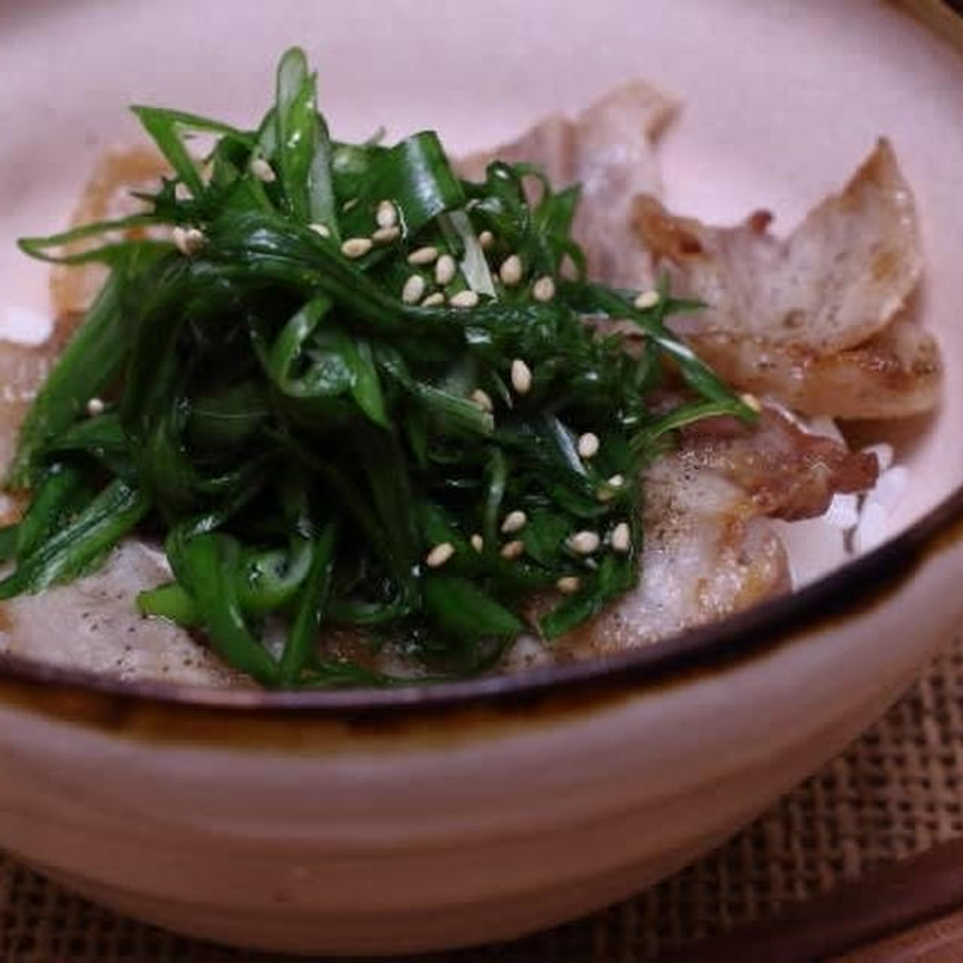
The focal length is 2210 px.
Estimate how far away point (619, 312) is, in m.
0.26
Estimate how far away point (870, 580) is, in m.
0.19
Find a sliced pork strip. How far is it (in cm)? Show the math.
Position in the image: (721, 527)
Opposite edges: (558, 656), (820, 437)
Size in the image = sqrt((820 - 558)^2 + (656 - 437)^2) = 341 px
Actual size: about 3.8 cm
Depth = focal length * actual size / size in the image = 2210 * 3.8 / 341 = 24.6 cm
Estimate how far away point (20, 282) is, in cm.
30.4
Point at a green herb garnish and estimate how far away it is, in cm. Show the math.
Position in the image: (349, 399)
Opposite edges: (54, 369), (747, 417)
Size in the image = sqrt((747 - 54)^2 + (417 - 369)^2) = 695 px
Actual size: about 7.5 cm
Depth = focal length * actual size / size in the image = 2210 * 7.5 / 695 = 23.8 cm
